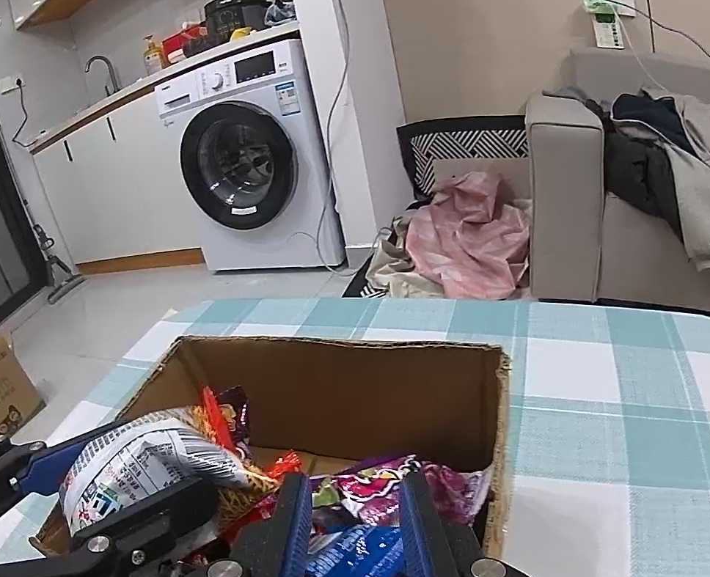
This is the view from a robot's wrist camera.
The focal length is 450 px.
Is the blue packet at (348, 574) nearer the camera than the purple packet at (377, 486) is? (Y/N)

Y

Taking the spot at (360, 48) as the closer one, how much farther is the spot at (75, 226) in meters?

about 0.65 m

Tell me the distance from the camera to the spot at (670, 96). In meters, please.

about 1.34 m

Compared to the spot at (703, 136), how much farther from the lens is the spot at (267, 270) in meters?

about 1.14 m

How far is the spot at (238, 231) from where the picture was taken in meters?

about 2.15 m

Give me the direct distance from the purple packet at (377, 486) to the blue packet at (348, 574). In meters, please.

about 0.07 m

